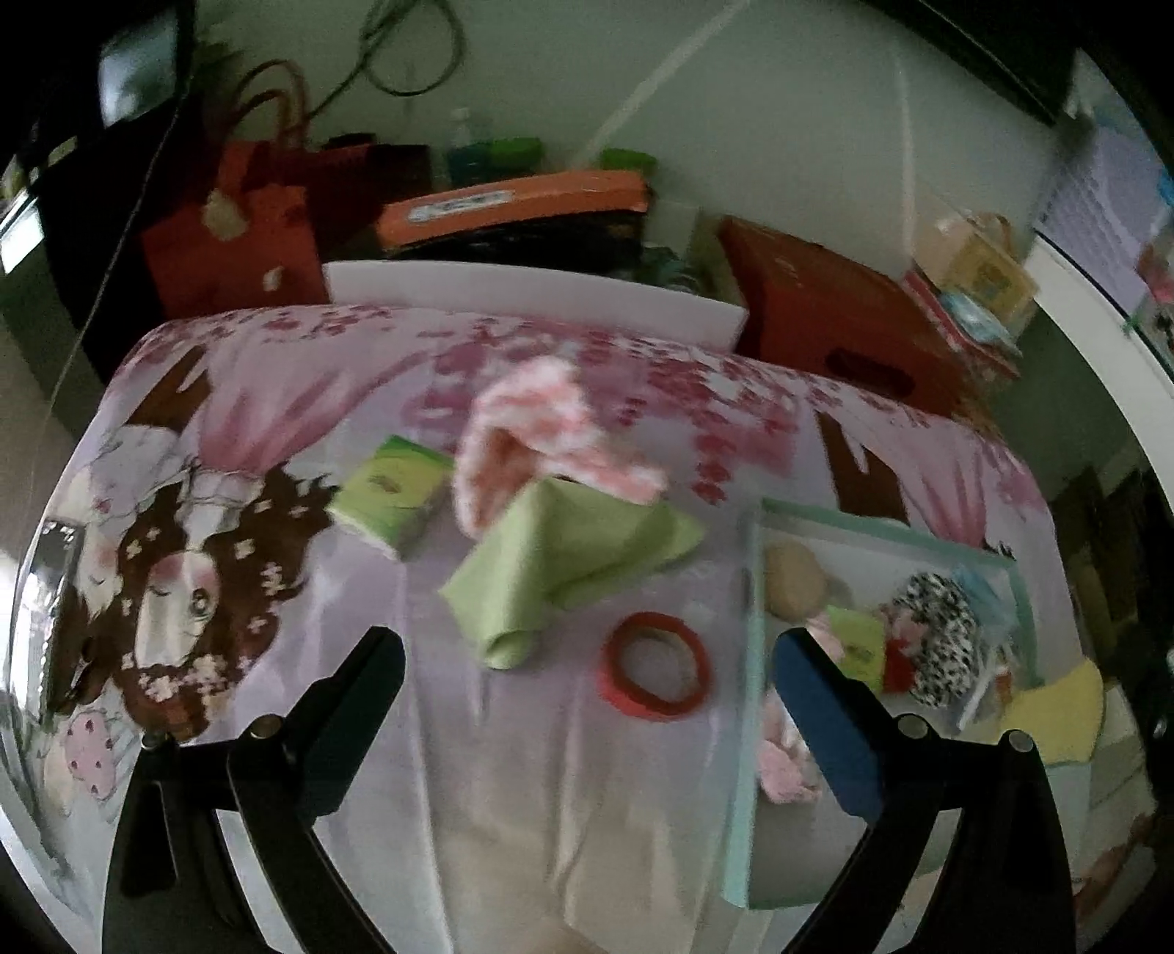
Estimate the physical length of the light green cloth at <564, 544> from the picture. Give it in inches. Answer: 4.2 inches.
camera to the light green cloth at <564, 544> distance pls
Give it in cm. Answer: 21.9 centimetres.
